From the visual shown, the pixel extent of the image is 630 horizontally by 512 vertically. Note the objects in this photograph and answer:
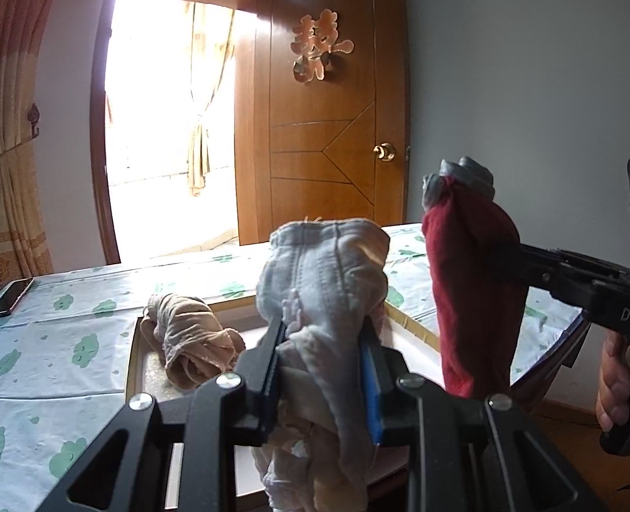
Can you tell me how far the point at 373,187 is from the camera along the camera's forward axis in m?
1.020

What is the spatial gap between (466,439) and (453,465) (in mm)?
19

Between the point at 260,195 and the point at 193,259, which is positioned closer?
the point at 193,259

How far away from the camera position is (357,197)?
42.25 inches

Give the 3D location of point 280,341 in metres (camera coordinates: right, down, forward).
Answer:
(-0.013, 0.031, 0.103)

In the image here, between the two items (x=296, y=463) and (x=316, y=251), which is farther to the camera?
(x=316, y=251)

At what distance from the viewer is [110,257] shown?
95.8 centimetres

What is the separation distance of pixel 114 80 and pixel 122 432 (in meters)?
2.866

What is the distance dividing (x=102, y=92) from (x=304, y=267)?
116.2 centimetres

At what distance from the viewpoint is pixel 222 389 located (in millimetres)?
78

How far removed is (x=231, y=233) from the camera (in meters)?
3.199

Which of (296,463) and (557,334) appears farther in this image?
(557,334)

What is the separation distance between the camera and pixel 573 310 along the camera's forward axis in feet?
1.083

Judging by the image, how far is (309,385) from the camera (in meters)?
0.091

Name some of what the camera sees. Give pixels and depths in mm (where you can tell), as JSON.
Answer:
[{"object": "shallow cardboard tray", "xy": [134, 369], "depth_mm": 240}, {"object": "crumpled beige garment", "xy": [192, 338], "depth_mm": 229}, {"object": "dark phone", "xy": [10, 297]}, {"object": "counter", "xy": [40, 355]}]

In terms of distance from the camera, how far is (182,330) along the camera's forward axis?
0.761ft

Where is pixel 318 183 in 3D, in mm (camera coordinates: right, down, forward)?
(15, -290, 1162)

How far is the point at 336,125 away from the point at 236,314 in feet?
2.943
